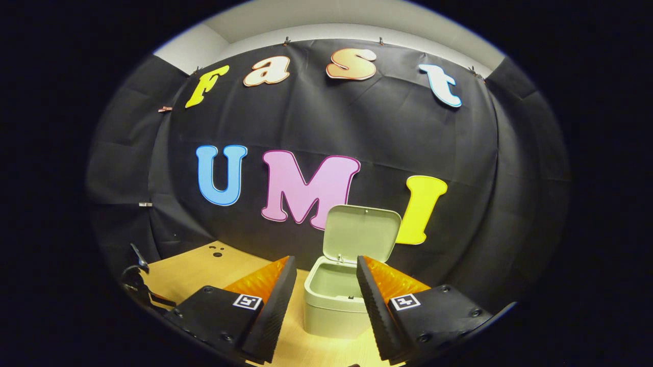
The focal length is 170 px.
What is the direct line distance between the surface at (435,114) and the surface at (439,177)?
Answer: 0.252 metres
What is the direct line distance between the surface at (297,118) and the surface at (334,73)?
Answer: 0.259 metres
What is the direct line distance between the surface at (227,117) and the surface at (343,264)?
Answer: 0.755 metres
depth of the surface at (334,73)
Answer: 0.465 metres
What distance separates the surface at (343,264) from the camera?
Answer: 0.414 metres
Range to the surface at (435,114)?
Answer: 0.421 metres
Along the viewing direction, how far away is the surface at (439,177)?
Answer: 0.456 metres
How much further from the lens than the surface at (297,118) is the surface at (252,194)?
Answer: 0.083 metres
